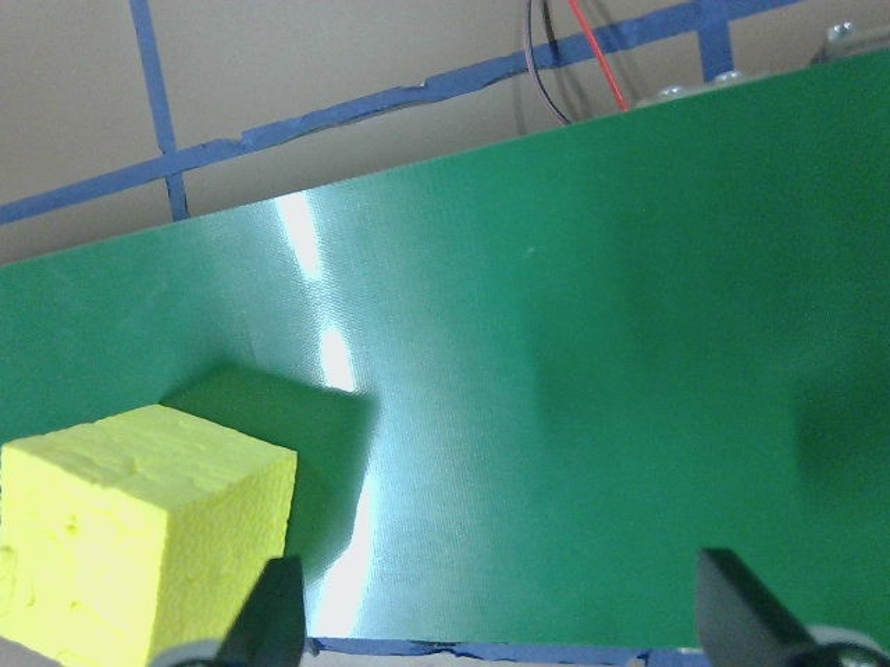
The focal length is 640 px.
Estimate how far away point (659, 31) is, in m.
0.225
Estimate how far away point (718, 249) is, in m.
0.165
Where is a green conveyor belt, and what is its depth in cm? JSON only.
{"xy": [607, 332], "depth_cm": 17.7}
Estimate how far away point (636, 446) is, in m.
0.179
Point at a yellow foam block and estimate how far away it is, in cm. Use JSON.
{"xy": [143, 514], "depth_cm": 16.5}
